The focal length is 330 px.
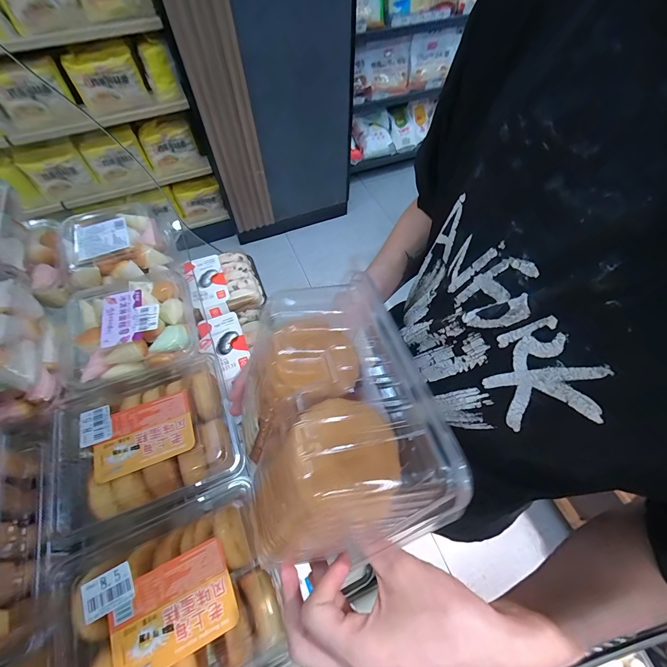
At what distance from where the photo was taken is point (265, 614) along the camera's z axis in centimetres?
28.0

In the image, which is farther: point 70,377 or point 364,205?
point 364,205

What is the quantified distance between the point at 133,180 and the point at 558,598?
1.640 m

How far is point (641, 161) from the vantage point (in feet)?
0.487

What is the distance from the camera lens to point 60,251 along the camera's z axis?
1.714 ft

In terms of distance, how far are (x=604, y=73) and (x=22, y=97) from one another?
145.4 centimetres

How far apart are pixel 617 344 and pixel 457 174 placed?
174mm

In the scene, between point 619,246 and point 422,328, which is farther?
point 422,328

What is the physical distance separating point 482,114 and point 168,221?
1.529m

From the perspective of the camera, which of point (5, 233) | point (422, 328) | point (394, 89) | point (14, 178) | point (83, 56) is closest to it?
point (422, 328)

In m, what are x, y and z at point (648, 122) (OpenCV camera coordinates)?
(0.140, -0.094, 0.145)

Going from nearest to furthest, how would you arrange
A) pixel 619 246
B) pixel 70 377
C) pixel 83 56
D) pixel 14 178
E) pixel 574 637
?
pixel 619 246 < pixel 574 637 < pixel 70 377 < pixel 83 56 < pixel 14 178

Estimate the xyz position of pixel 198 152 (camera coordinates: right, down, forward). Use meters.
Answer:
(-0.563, -0.752, 1.358)

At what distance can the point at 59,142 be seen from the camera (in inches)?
44.16

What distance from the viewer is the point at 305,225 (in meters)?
1.768

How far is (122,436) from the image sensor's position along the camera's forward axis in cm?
34.6

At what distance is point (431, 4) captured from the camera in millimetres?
1420

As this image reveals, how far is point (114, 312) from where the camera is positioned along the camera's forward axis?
409 millimetres

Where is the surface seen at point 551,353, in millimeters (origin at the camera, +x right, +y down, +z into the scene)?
(136, 13, 203)

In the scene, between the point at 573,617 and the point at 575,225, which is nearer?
the point at 575,225

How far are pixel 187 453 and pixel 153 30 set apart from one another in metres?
1.294

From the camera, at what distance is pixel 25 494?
32.1cm

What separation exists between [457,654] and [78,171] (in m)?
1.635
